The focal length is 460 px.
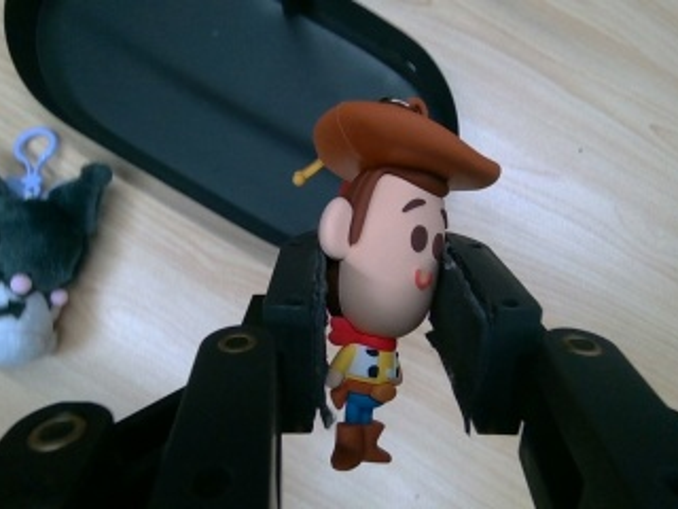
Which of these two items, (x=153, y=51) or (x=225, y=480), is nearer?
(x=225, y=480)

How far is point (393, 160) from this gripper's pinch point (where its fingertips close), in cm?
3.2

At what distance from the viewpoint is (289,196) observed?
0.304 metres

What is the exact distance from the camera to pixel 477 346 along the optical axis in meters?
0.080

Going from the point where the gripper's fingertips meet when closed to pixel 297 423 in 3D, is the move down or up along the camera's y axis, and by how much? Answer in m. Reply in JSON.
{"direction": "down", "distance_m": 0.022}

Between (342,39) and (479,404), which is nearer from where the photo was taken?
(479,404)

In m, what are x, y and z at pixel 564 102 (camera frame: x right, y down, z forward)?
(0.153, -0.103, 0.310)

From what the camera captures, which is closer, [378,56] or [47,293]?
[47,293]

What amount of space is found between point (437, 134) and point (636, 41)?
30.9cm

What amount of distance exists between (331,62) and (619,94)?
198mm

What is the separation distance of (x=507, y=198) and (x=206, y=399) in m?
0.285

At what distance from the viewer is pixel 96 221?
0.930 ft

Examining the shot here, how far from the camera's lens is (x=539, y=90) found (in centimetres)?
31.0

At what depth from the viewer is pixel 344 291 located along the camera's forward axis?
0.099m

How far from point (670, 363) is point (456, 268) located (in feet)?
0.983

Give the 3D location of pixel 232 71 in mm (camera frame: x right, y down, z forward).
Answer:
(-71, -122, 305)

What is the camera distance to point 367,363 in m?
0.097

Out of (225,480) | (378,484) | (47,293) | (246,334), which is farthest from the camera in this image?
(378,484)

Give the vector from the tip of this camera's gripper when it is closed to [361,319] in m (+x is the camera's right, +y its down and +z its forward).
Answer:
(-0.005, 0.005, -0.015)

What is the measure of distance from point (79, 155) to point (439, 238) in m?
0.290

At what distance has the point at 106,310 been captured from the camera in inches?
11.98

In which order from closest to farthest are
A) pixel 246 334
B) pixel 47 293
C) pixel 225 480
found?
pixel 225 480 → pixel 246 334 → pixel 47 293

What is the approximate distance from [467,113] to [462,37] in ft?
0.172

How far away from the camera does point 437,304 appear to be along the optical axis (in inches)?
4.07

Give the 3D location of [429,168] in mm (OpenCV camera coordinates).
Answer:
(19, -18, 99)

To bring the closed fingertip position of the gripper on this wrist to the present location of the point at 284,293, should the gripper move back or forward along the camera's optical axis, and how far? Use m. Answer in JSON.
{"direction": "back", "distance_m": 0.030}

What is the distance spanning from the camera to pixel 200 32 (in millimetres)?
305
